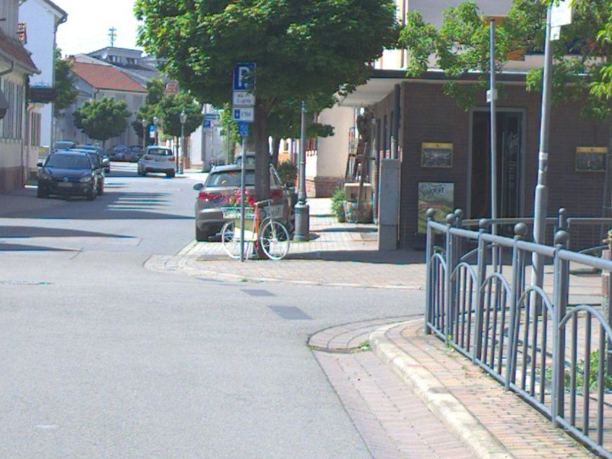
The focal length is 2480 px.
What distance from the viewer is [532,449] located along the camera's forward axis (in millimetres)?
12138

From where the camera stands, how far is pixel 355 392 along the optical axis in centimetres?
1595

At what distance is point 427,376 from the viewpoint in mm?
16568

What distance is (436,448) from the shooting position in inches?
503

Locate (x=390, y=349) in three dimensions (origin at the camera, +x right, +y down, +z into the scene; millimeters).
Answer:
(698, 980, 20434)

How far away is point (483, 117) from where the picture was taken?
40.4m

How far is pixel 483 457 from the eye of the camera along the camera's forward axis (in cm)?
1235

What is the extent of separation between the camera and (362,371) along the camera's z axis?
18.1m

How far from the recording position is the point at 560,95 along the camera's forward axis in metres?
40.3

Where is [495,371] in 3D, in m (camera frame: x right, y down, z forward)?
(1.26, 0.94, 16.57)

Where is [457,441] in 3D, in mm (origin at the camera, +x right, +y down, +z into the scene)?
(793, 1099, 13001)

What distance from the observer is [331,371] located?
1747 centimetres

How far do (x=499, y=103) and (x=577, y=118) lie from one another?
1.29 m

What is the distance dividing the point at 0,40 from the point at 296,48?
30.2 metres
